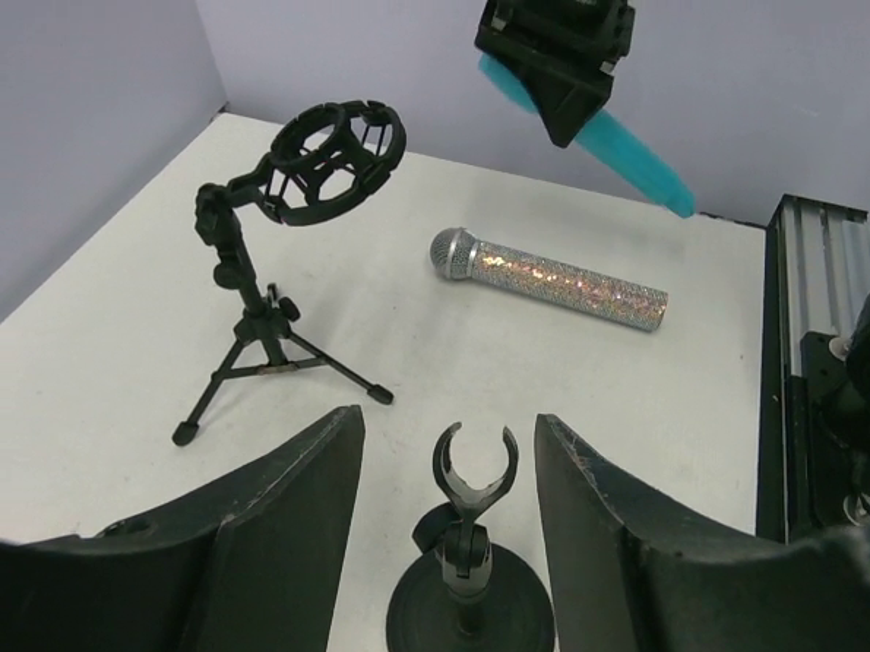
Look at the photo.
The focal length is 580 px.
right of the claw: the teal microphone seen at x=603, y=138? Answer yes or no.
Yes

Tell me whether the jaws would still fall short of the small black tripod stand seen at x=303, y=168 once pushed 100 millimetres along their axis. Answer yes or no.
Yes

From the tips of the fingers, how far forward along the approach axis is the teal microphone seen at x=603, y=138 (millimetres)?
The teal microphone seen at x=603, y=138: 355 millimetres.

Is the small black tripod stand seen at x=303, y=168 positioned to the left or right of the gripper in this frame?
Left, as far as I can tell.

